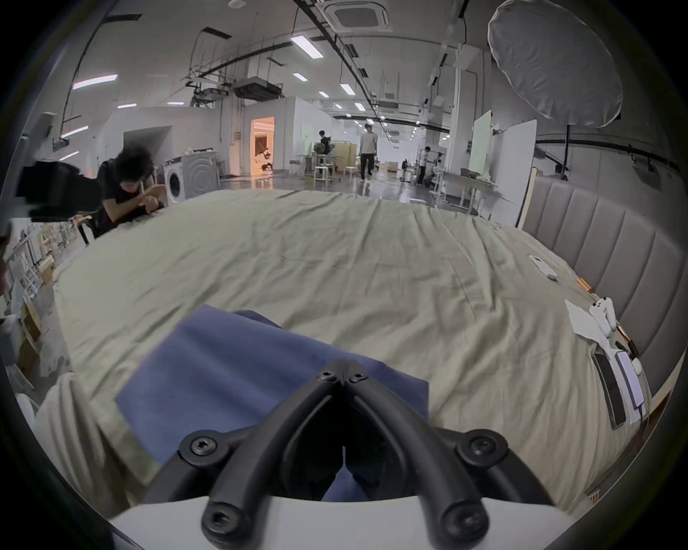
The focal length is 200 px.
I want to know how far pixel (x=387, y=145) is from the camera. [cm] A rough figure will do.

That's 603 cm.

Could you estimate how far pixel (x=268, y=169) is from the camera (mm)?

That's 6438 mm.

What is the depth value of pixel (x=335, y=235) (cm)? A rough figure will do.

47 cm from the camera.

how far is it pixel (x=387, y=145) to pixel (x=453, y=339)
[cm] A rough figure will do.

They're about 752 cm apart.

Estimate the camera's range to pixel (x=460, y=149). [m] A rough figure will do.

4.19 m or so.

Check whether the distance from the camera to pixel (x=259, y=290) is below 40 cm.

Yes.

